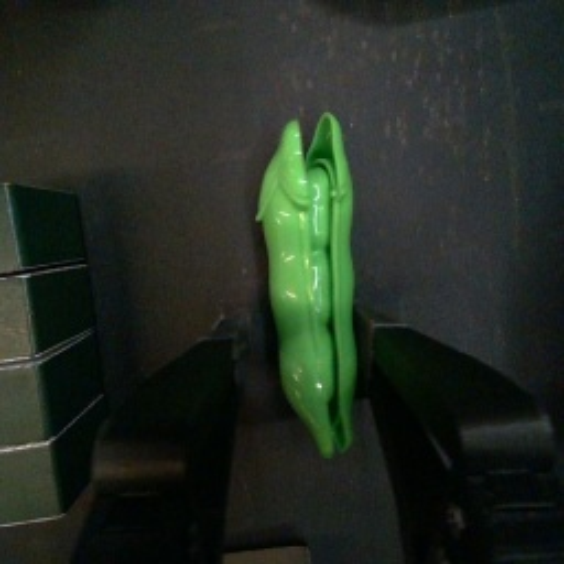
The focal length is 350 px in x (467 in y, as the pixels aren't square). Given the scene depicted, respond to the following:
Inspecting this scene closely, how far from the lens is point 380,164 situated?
13.2 cm

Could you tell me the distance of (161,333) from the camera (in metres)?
0.135

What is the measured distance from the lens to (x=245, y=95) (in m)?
0.129

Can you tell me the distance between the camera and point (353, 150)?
0.131 meters

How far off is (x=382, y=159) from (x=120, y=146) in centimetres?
9.9

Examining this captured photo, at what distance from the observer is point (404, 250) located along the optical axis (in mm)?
134

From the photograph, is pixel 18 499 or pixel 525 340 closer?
pixel 18 499

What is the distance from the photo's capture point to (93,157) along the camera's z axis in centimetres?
13.0

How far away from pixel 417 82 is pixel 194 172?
0.088m

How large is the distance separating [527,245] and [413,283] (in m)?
0.047

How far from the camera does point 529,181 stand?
0.133 meters

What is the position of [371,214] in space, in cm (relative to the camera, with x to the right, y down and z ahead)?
(3.4, -1.9, 13.3)

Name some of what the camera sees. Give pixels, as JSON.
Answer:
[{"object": "pea", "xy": [307, 289]}]

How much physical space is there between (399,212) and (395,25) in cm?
5.2

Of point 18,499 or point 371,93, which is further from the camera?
point 371,93

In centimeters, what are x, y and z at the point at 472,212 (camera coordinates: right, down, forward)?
(7.3, -2.0, 13.3)

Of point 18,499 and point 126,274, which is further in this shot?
point 126,274

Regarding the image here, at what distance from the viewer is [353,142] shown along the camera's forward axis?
0.131m
